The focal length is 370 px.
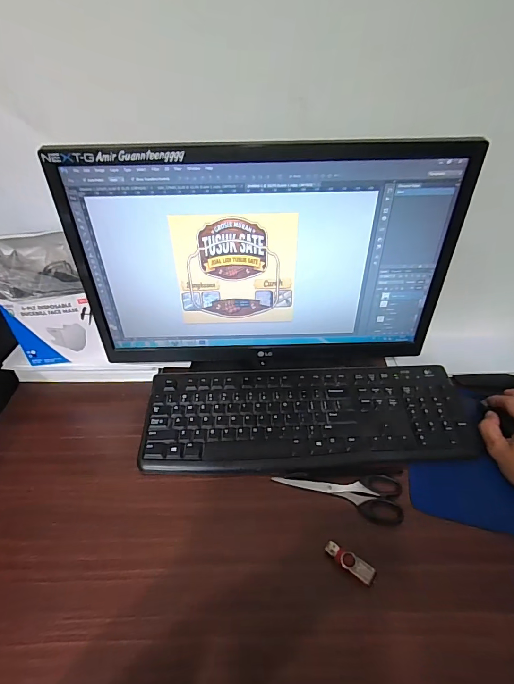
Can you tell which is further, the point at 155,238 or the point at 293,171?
the point at 155,238

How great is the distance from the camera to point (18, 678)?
32.6 centimetres

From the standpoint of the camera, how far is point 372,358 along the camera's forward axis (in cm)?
63.5

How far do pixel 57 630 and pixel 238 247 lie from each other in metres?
0.426

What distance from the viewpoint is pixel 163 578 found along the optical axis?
15.16 inches

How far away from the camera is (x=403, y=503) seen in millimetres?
439

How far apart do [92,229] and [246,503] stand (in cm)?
36.2

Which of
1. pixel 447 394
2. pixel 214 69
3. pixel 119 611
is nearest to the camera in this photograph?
pixel 119 611

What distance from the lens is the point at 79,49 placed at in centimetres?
40.4

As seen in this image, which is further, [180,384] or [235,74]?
[180,384]

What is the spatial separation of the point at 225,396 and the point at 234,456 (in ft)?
0.289

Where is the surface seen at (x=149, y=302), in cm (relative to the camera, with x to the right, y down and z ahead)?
(-13.9, -5.1, 47.4)

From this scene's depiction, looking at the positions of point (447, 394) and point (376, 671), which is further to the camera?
point (447, 394)

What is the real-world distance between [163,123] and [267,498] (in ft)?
1.543

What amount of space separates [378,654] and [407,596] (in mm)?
59

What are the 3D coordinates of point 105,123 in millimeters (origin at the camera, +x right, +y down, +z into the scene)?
(-182, -264, 444)

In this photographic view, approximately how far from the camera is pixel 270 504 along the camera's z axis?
0.437m

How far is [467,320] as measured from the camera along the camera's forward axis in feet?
2.134

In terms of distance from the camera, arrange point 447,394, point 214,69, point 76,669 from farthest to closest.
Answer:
point 447,394 > point 214,69 > point 76,669

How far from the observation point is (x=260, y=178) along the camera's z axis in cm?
37.5

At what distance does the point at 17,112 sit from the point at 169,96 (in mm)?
182

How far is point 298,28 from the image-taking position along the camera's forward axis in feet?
1.366

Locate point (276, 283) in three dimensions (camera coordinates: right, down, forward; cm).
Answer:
(2.3, -7.1, 45.1)
